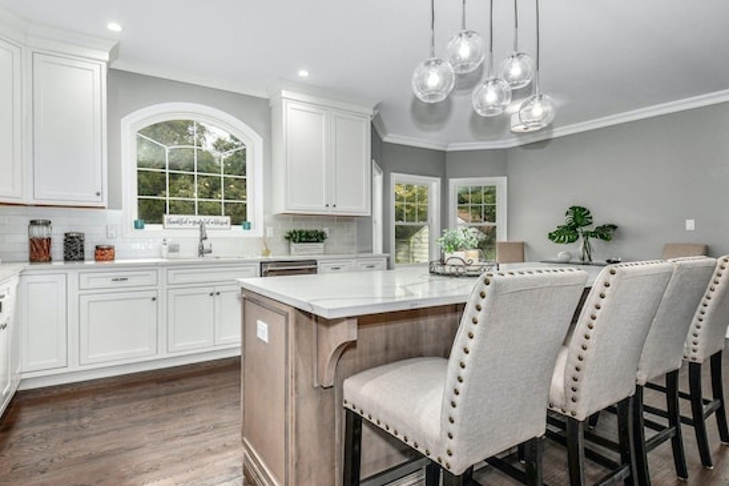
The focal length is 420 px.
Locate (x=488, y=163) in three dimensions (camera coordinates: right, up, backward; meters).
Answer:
(1.98, 1.28, -6.77)

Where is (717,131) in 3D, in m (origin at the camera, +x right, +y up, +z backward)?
(3.80, 1.21, -4.68)

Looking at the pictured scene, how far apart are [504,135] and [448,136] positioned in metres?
0.81

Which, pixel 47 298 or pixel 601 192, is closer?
pixel 47 298

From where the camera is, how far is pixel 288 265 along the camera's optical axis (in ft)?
12.6

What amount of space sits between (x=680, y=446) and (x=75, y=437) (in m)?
3.11

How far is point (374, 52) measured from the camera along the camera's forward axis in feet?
11.4

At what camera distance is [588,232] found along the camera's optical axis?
547 centimetres

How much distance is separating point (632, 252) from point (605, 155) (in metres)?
1.29

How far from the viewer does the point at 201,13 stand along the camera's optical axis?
2.80 m

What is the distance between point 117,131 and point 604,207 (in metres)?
5.73

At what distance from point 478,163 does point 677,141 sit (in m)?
2.54

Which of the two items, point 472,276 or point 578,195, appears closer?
point 472,276

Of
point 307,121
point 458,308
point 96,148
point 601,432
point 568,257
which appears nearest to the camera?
point 458,308

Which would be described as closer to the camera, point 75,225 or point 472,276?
point 472,276

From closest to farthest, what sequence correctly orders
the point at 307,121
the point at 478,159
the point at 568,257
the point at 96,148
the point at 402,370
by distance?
the point at 402,370 → the point at 96,148 → the point at 307,121 → the point at 568,257 → the point at 478,159

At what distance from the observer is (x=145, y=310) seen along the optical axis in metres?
3.22

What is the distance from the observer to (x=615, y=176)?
5.49 m

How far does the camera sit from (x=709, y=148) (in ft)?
15.5

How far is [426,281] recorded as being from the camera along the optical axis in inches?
78.2

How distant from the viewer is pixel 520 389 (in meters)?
1.24

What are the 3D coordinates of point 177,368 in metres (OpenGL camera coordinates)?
(-1.57, -1.05, -3.43)

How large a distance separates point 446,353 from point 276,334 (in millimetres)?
797
